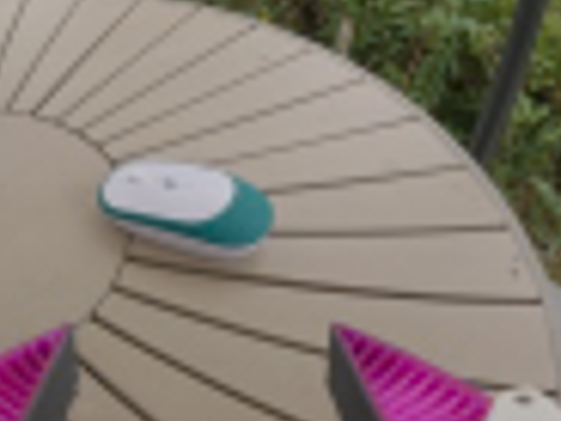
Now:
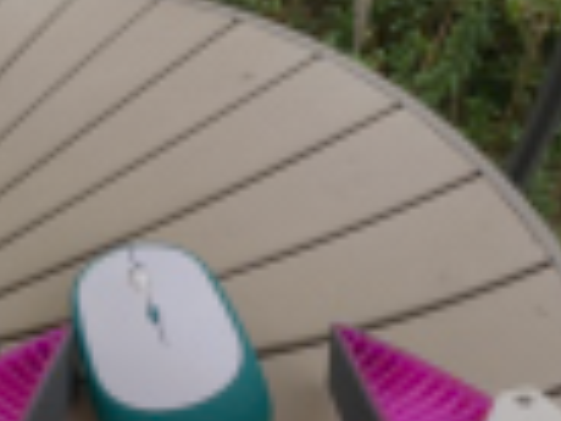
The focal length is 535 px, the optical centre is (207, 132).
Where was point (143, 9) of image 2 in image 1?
[189, 13]
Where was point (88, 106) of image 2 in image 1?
[162, 70]
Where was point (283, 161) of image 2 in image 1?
[291, 105]
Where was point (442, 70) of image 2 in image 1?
[413, 98]
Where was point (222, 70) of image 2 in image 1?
[248, 55]
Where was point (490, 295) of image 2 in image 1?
[423, 179]
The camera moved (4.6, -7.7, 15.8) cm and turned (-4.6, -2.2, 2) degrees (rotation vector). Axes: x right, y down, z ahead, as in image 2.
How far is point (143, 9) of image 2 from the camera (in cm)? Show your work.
Same point in image 1: (189, 13)
Lens distortion: small
Corrected for the turn = (189, 13) rotated by (4.6, 2.2, -2) degrees = (204, -33)
Parallax in x = 204 - 143 = 61 px
Pixels from centre = 204 - 207 = -3 px
Depth = (focal length · move right - pixels from centre · move ahead) / parallax = (535 · 4.6 - (-3) · 15.8) / 61 = (2461 - (-47.4)) / 61 = 2508.4 / 61 = 41.1 cm
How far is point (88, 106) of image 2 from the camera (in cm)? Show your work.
Same point in image 1: (162, 70)
Lens distortion: small
Corrected for the turn = (162, 70) rotated by (4.6, 2.2, -2) degrees = (179, 27)
Parallax in x = 179 - 88 = 91 px
Pixels from centre = 179 - 207 = -28 px
Depth = (focal length · move right - pixels from centre · move ahead) / parallax = (535 · 4.6 - (-28) · 15.8) / 91 = (2461 - (-442.4)) / 91 = 2903.4 / 91 = 31.9 cm
